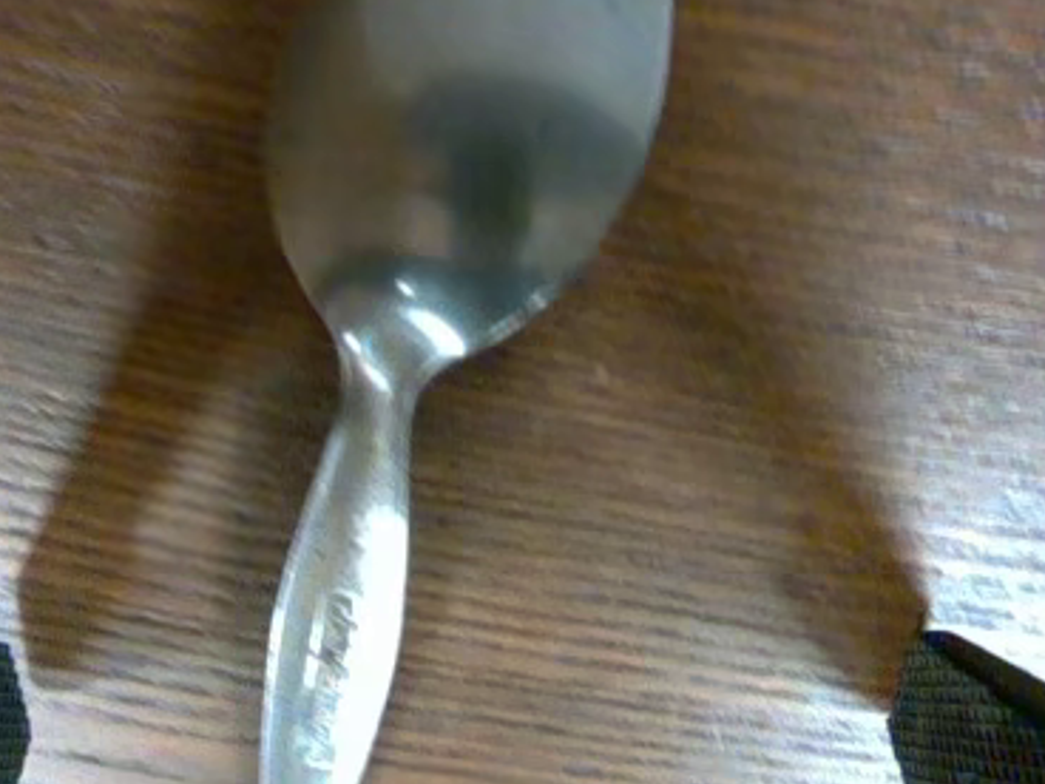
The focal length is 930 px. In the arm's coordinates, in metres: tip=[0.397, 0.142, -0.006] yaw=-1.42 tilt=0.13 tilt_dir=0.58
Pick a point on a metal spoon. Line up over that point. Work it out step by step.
Metal spoon: pixel (472, 83)
Where the gripper would land: (458, 660)
Offset right in the picture ≈ 0.001 m
Offset up in the picture ≈ 0.060 m
Picture right, in the arm's axes = (cos(yaw), sin(yaw)) = (cos(-1.42), sin(-1.42)) = (0.150, -0.989)
Picture up, in the arm's axes = (-sin(yaw), cos(yaw)) = (0.989, 0.150)
Move = offset right × picture right + offset up × picture up = 0.001 × (0.150, -0.989) + 0.060 × (0.989, 0.150) = (0.059, 0.008) m
Target = tip + move = (0.397, 0.142) + (0.059, 0.008) = (0.456, 0.150) m
Distance to move = √(0.059² + 0.008²) = 0.060 m
Already lined up (within 0.02 m)? 0.060 ≥ 0.02, so no
